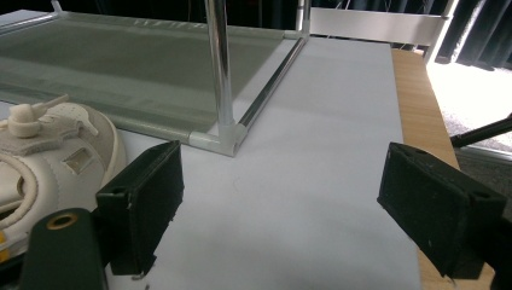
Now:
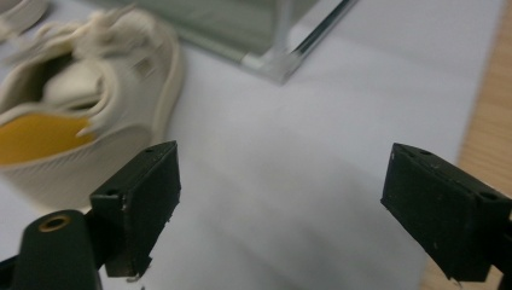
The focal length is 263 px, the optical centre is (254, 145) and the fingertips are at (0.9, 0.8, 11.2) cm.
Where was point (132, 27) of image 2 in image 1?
[63, 119]
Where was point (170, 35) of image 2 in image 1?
[111, 122]
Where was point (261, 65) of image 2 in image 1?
[209, 140]
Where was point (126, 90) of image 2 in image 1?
[56, 187]
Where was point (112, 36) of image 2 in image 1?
[39, 129]
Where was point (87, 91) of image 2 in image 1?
[5, 195]
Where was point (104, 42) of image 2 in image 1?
[28, 136]
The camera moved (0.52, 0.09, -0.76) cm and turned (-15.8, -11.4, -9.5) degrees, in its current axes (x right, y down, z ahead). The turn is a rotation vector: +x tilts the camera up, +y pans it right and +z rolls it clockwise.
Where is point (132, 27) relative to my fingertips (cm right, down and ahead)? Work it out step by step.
In image 1: (63, 119)
Lens distortion: small
Corrected for the turn = (63, 119) rotated by (15.8, 11.4, 9.5) degrees = (135, 23)
Disparity in y = 23 - 27 = -4 px, too small to triangulate
Depth by eye ≈ 15.0 cm
Right of the camera ≈ -7.1 cm
Down from the camera ≈ -6.8 cm
Offset = (right, down, depth) - fingertips = (-7.1, -6.8, 15.0) - (0.9, 0.8, 11.2) = (-8.0, -7.6, 3.8) cm
Between the fingers? no
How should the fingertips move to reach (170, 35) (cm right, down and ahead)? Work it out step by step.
In image 1: (111, 122)
Lens distortion: small
Corrected for the turn = (111, 122) rotated by (15.8, 11.4, 9.5) degrees = (177, 31)
Disparity in x = 177 - 170 = 7 px, too small to triangulate
Depth by eye ≈ 19.0 cm
Right of the camera = (x - centre x) · depth / focal length = (170 - 254) · 19.0 / 263 = -6.1 cm
Down from the camera = (y - centre y) · depth / focal length = (35 - 145) · 19.0 / 263 = -7.9 cm
Offset = (right, down, depth) - fingertips = (-6.1, -7.9, 19.0) - (0.9, 0.8, 11.2) = (-7.0, -8.7, 7.8) cm
Between the fingers? no
